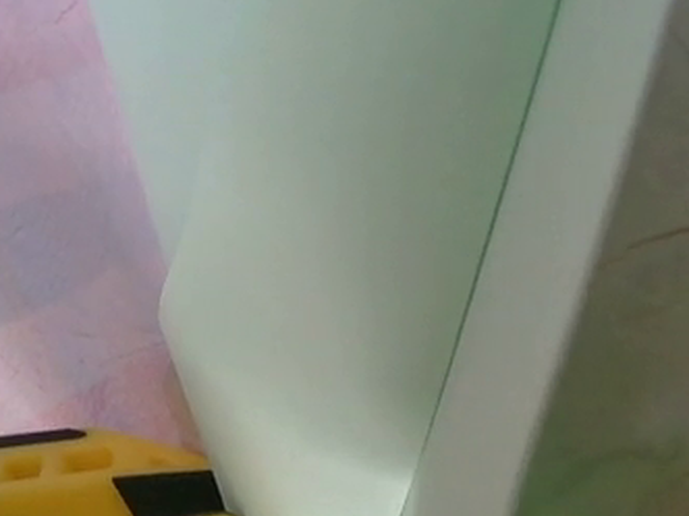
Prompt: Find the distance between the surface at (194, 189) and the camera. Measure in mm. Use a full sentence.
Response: The camera is separated from the surface at (194, 189) by 110 mm.

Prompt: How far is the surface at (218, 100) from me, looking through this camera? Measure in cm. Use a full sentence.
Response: From the lens, the surface at (218, 100) is about 10.3 cm away.

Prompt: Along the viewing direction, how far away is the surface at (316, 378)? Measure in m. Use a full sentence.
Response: The distance between the lens and the surface at (316, 378) is 0.105 m.

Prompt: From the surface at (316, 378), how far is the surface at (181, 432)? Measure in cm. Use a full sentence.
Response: Between the surface at (316, 378) and the surface at (181, 432), the distance is 7.1 cm.

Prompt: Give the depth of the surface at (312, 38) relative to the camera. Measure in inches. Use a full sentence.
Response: Looking through the camera, the surface at (312, 38) is about 3.3 in away.

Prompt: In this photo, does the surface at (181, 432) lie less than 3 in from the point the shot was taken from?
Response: No

